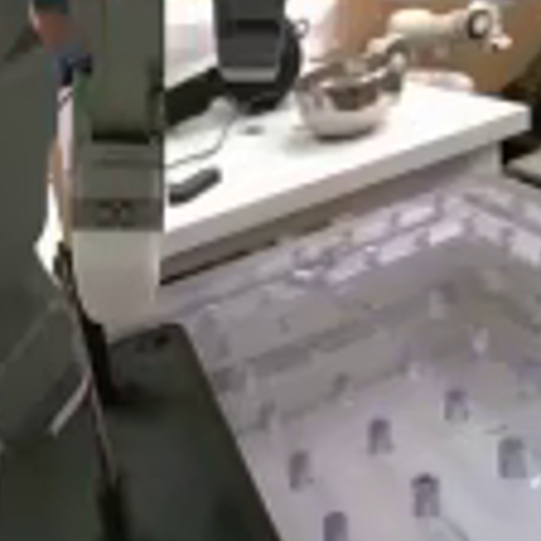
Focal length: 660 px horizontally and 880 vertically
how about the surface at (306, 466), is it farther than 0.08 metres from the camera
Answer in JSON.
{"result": true}

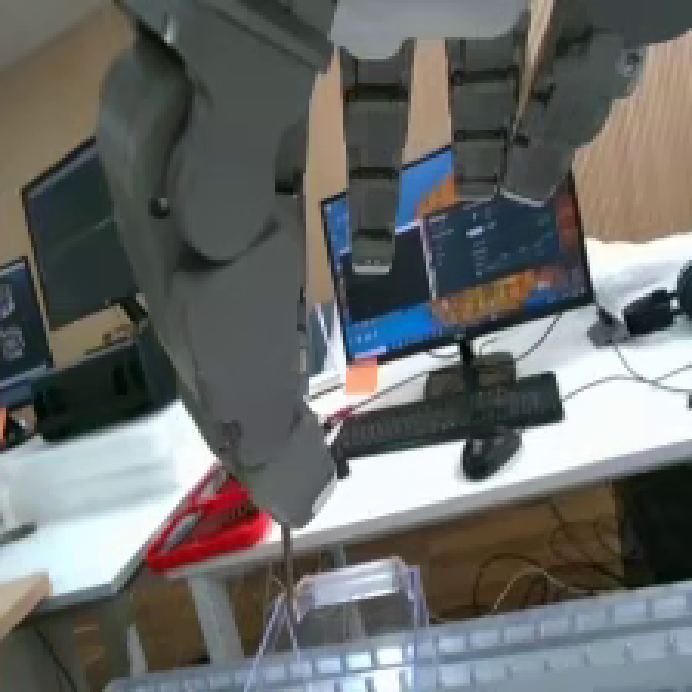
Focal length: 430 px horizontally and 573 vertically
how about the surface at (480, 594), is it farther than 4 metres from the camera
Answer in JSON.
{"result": false}

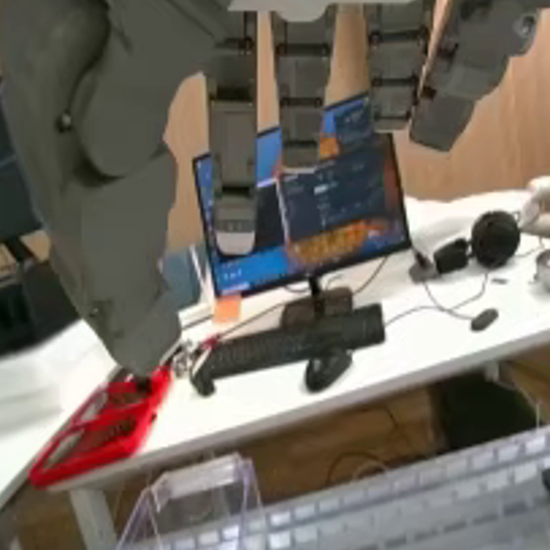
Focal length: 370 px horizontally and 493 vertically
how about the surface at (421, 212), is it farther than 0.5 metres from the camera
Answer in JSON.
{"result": true}

